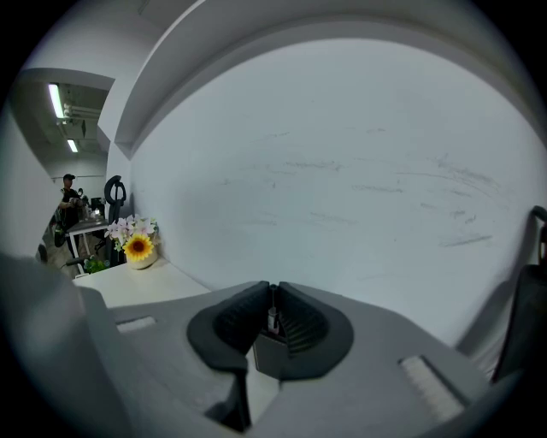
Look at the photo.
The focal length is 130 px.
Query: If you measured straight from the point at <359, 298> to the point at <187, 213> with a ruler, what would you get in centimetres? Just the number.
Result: 40.7
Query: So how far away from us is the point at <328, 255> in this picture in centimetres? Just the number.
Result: 17.5
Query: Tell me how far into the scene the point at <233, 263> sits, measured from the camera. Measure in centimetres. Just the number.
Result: 24.9
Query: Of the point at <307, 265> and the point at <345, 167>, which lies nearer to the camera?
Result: point at <345, 167>
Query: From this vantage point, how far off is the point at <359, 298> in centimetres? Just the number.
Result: 16.0
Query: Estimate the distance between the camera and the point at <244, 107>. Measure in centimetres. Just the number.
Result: 19.9
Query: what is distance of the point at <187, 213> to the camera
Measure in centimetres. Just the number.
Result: 29.8
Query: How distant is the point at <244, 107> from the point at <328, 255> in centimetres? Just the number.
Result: 29.9
